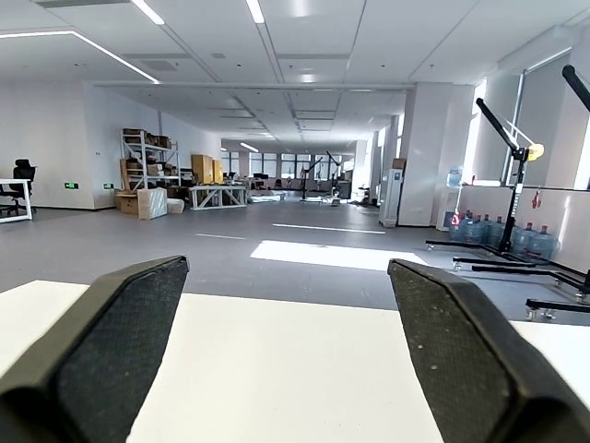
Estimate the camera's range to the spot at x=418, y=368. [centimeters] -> 8 cm
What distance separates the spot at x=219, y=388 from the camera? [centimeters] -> 30 cm
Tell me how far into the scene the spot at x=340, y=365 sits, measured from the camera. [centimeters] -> 34 cm
